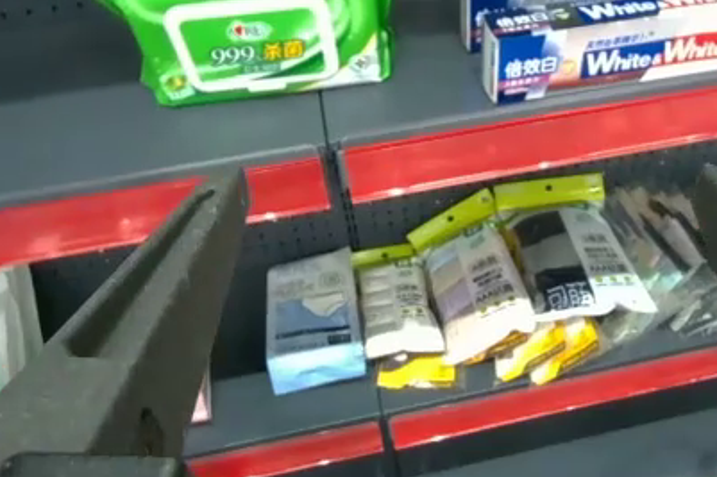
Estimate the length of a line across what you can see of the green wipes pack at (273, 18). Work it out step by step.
Actual size ≈ 18.4 cm
Opposite edges: (134, 33), (388, 6)
Apparent size = sqrt((388 - 134)^2 + (33 - 6)^2) = 255 px
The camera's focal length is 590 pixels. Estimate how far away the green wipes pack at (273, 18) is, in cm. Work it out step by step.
Distance from the camera = focal length * actual size / apparent size = 590 * 18.4 / 255 = 42.6 cm
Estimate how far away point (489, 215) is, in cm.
82.4
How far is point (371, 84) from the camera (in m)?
0.479
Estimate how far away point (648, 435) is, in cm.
101.6
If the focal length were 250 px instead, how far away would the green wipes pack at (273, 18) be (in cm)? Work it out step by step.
Distance from the camera = focal length * actual size / apparent size = 250 * 18.4 / 255 = 18.0 cm
